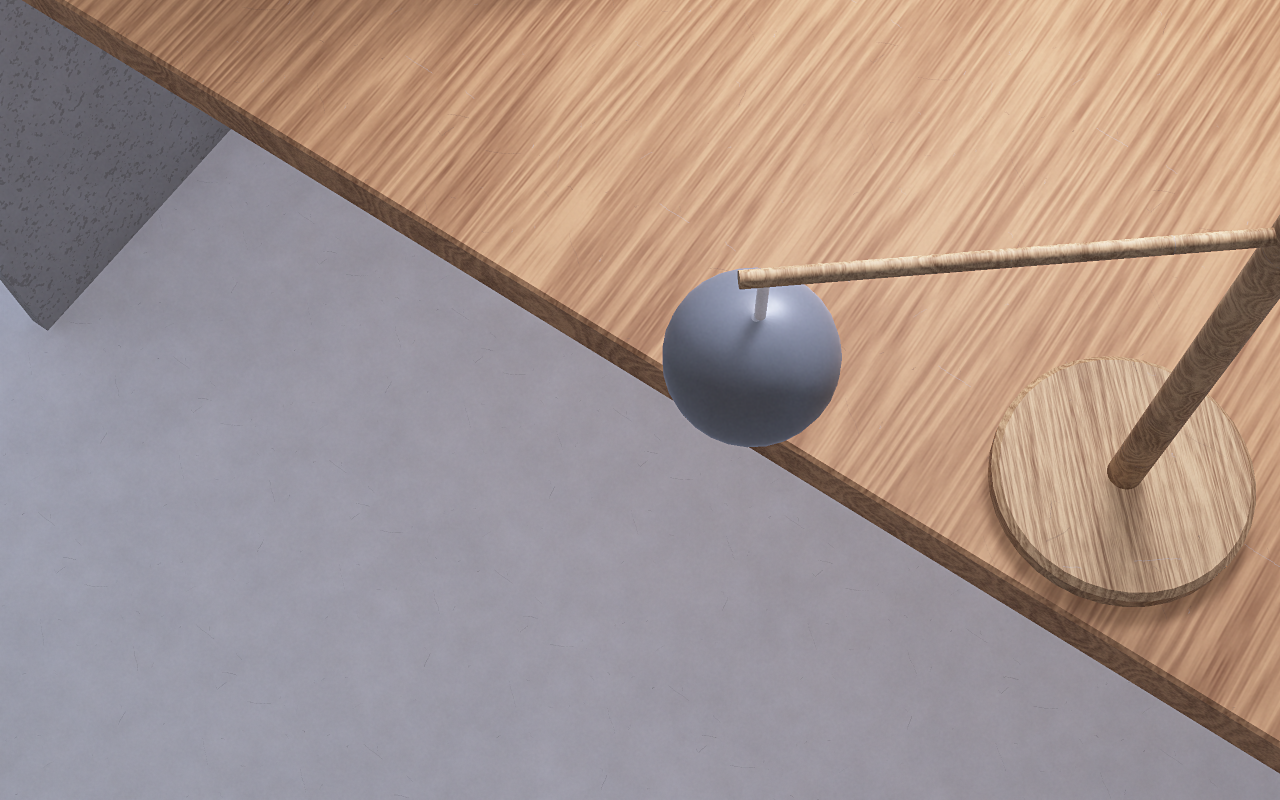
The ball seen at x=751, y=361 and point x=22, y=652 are 1.166 metres apart.
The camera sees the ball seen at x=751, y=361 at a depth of 0.528 metres.
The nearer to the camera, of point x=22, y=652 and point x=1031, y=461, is point x=1031, y=461.
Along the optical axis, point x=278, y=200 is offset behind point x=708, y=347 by 1.152 metres.
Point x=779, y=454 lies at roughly 0.744 metres from the camera.
